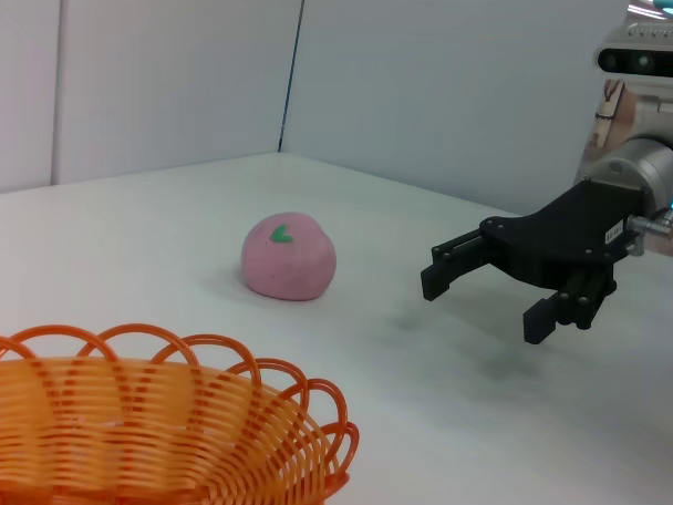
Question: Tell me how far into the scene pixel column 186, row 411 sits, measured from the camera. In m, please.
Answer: 0.264 m

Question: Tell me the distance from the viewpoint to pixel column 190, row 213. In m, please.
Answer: 0.576 m

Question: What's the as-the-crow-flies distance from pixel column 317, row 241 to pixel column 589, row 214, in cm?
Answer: 16.2 cm

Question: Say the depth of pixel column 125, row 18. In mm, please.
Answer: 590 mm

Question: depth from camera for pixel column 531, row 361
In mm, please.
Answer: 415 mm

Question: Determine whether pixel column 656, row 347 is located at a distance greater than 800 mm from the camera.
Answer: no

